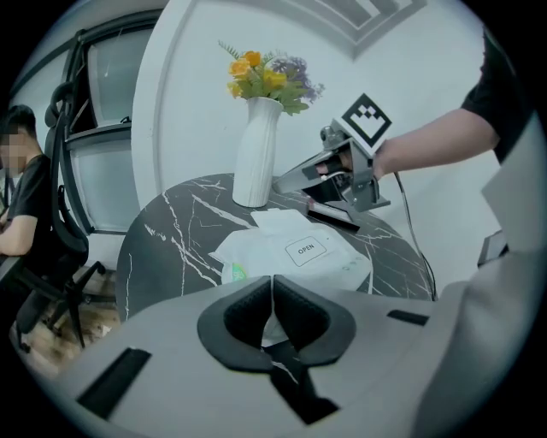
In camera coordinates, pixel <239, 272> has a depth of 12 cm.
In camera coordinates, pixel <344, 131> has a depth of 13 cm.
In camera coordinates, pixel <270, 140> has a depth of 25 cm.
In camera coordinates, pixel <362, 170> has a depth of 13 cm.
In camera coordinates, pixel <276, 265> has a depth of 12 cm.
